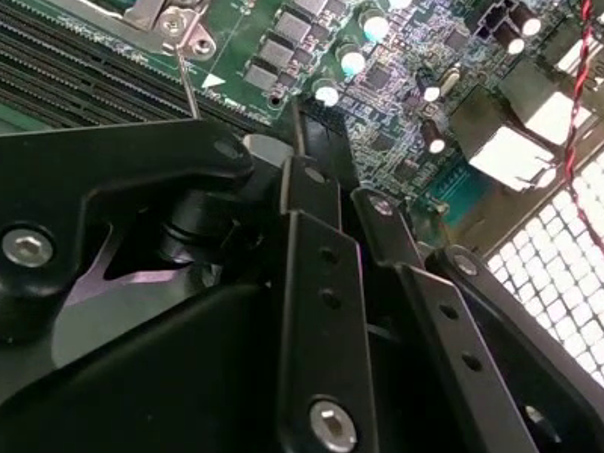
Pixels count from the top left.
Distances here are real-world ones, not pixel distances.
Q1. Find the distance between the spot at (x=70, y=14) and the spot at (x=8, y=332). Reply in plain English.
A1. Close to 145 mm.

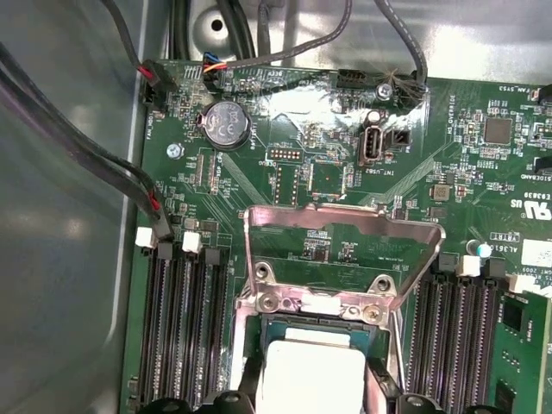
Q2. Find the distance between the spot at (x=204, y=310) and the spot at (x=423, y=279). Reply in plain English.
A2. Close to 101 mm.

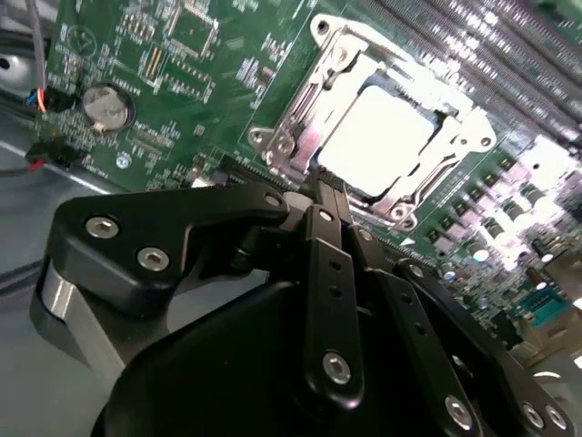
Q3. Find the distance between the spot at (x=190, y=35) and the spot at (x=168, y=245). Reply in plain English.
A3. Close to 110 mm.

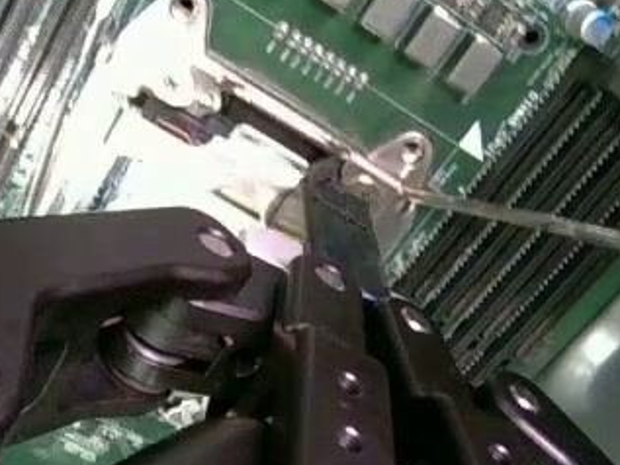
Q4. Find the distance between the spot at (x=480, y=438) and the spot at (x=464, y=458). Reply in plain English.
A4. Close to 6 mm.

